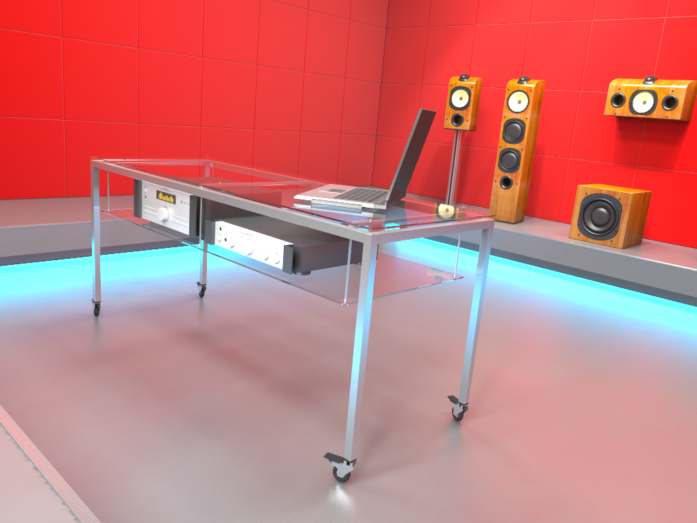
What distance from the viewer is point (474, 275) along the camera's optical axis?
3892 millimetres

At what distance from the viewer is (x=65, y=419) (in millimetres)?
1788

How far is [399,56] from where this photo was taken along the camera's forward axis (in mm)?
5664

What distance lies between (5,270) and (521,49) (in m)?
3.99

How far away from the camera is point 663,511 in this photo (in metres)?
1.59

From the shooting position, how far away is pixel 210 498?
1489mm

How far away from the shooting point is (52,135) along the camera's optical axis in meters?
3.83

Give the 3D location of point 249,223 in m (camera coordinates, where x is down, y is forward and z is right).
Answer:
(-0.12, 1.96, -0.32)

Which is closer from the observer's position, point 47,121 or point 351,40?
point 47,121

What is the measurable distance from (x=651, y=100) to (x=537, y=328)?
2035 millimetres

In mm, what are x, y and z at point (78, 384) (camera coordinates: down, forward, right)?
(408, 2003, -896)

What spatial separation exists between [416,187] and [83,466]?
4.51 m

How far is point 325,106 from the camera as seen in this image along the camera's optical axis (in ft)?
17.8

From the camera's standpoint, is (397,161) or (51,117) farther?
(397,161)

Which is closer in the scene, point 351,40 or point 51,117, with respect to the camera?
point 51,117

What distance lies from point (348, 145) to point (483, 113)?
4.30ft

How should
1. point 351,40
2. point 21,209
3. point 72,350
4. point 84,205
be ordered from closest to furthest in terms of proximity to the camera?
point 72,350 < point 21,209 < point 84,205 < point 351,40

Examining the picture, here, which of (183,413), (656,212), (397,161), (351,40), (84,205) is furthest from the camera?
(397,161)

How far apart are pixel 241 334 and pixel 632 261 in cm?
245

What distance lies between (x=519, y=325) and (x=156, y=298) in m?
1.78

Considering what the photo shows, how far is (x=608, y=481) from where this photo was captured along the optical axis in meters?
1.71

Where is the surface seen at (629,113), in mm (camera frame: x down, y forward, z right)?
(-1002, 4086, 1901)

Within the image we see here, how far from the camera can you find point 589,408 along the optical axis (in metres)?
2.15
